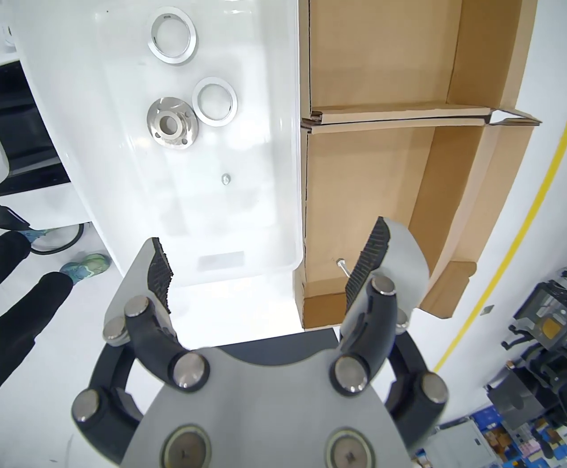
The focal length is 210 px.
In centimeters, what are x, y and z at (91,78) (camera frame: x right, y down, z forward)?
(-20.4, -16.5, 19.9)

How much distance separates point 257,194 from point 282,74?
0.482 ft

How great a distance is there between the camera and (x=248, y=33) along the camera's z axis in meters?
0.205

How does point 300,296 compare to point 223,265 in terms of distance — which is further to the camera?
point 300,296

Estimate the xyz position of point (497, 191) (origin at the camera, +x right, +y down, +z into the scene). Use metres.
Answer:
(0.433, -0.085, 0.420)

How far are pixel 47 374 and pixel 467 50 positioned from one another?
2.830 m

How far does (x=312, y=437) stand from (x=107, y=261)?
1.274 metres

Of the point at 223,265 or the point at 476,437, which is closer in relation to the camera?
the point at 223,265

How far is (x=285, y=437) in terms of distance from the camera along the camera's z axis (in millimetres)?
48

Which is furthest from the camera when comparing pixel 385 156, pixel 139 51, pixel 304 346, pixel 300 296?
pixel 304 346

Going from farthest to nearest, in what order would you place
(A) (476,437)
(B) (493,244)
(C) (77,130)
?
(A) (476,437) → (B) (493,244) → (C) (77,130)

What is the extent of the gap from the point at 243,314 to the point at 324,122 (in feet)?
1.214

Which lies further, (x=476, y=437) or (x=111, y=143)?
(x=476, y=437)

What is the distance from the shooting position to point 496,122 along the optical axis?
0.237 meters

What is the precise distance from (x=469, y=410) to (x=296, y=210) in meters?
6.093

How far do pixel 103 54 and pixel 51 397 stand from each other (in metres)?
2.991

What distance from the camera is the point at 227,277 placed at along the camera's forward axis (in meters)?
0.247

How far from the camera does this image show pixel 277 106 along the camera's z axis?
0.242 m

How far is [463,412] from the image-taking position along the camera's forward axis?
388.9 centimetres

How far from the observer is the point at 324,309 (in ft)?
1.326

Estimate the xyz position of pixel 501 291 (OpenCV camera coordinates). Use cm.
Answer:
(192.5, 51.5, 185.9)

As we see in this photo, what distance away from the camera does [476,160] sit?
26.6 cm

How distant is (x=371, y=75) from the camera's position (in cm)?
24.4
